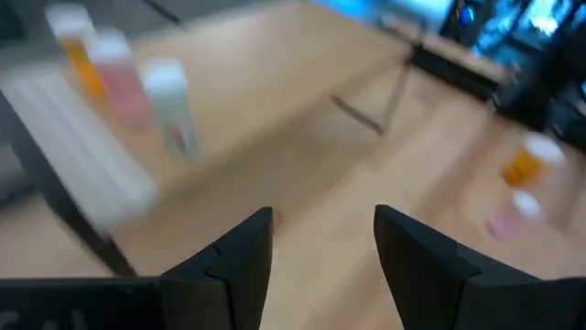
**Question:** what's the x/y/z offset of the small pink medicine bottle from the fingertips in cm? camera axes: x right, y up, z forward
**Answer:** [-13.6, 10.0, 8.5]

